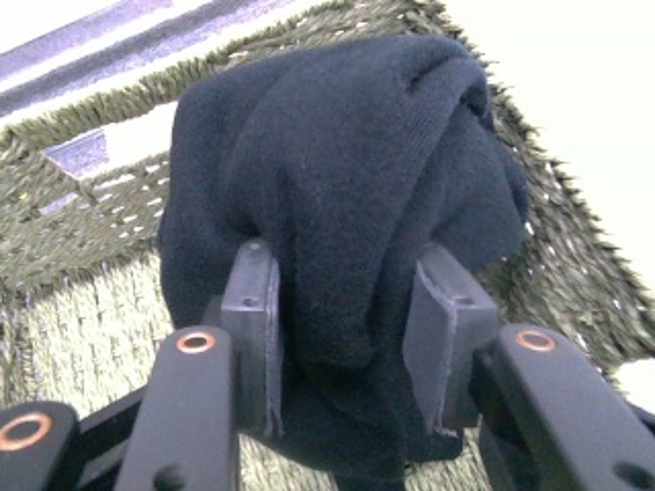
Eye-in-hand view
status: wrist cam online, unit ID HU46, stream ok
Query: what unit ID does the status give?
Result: HU46
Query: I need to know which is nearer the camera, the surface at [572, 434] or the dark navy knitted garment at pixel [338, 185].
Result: surface at [572, 434]
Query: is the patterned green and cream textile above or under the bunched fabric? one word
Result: Under
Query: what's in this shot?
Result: A crumpled dark navy cloth between two grey gripper fingers, over a green and cream woven or shaggy surface.
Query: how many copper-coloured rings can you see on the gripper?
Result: three
